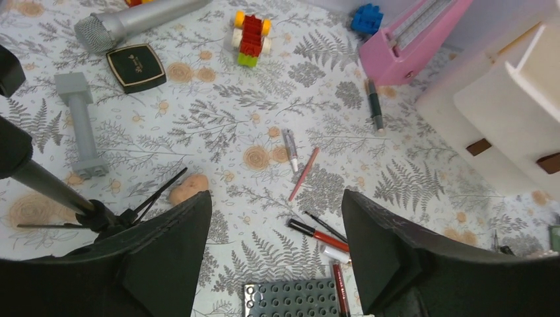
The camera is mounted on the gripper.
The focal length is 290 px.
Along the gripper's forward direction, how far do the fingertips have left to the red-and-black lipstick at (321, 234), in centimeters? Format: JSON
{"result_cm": 10.1}
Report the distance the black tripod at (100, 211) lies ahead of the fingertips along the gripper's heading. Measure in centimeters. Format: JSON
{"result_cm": 2.3}
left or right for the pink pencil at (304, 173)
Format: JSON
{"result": "right"}
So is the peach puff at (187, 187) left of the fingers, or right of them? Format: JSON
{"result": "left"}
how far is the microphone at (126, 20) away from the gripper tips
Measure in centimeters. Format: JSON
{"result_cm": 41.0}
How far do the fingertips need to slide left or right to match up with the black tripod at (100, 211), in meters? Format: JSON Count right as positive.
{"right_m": -0.131}
